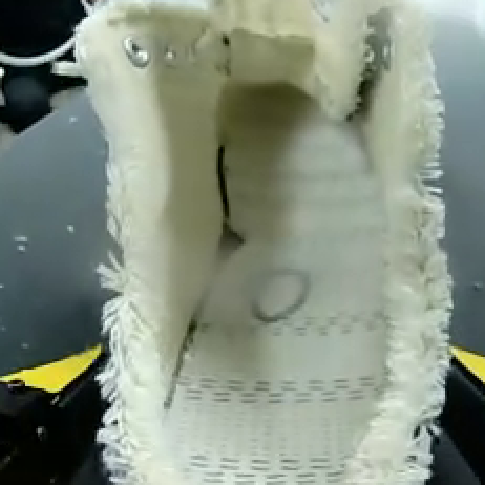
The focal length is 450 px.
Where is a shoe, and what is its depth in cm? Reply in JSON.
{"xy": [280, 280], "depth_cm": 15.1}
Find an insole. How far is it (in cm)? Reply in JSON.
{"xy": [280, 381], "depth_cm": 11.7}
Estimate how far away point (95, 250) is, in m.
0.177
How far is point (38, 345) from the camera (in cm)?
13.4
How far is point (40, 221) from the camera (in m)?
0.194
